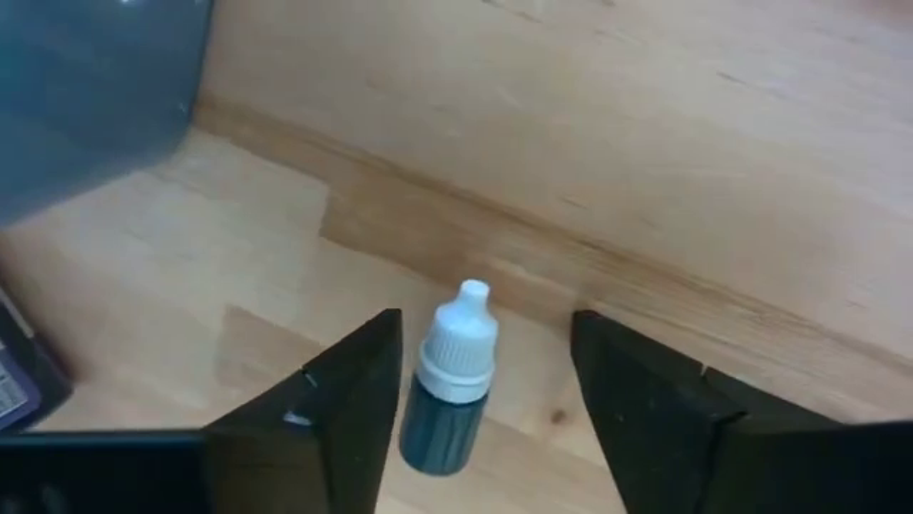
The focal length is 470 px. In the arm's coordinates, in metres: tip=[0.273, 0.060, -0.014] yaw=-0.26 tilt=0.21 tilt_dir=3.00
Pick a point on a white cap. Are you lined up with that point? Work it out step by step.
White cap: at (450, 379)
Where the gripper would land: (500, 336)
Error right in the picture: about -0.008 m
Error up in the picture: about -0.001 m
Picture right, in the arm's axes = (cos(yaw), sin(yaw)) = (cos(-0.26), sin(-0.26)) = (0.966, -0.257)
Picture up, in the arm's axes = (-sin(yaw), cos(yaw)) = (0.257, 0.966)
Move = error right * picture right + error up * picture up = -0.008 * (0.966, -0.257) + (-0.001) * (0.257, 0.966) = (-0.008, 0.001) m
New position = tip + move = (0.273, 0.060) + (-0.008, 0.001) = (0.265, 0.061) m
Length of the move = sqrt((-0.008)^2 + 0.001^2) = 0.008 m
Lined up (within 0.02 m)? 0.008 < 0.02, so yes
